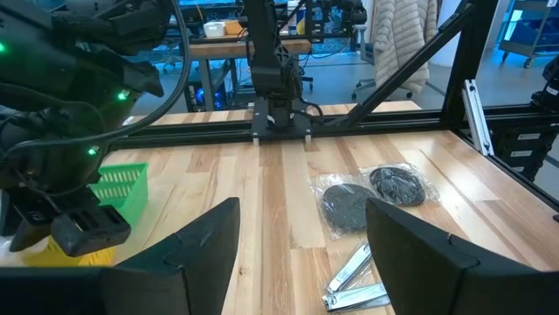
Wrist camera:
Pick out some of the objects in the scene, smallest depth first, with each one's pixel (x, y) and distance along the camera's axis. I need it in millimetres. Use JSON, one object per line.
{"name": "silver nail clipper", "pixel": [375, 295], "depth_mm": 286}
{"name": "wooden desk", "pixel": [286, 257], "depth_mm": 334}
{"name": "black round pad", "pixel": [343, 205], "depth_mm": 396}
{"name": "clear plastic bag", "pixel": [341, 199], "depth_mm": 408}
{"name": "black round pad", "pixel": [398, 186], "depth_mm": 417}
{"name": "clear plastic bag", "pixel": [398, 184], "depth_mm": 421}
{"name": "wooden desk", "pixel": [203, 52], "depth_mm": 1771}
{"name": "white plastic container", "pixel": [211, 29], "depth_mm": 1995}
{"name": "gray utility cart", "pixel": [536, 34], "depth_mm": 3695}

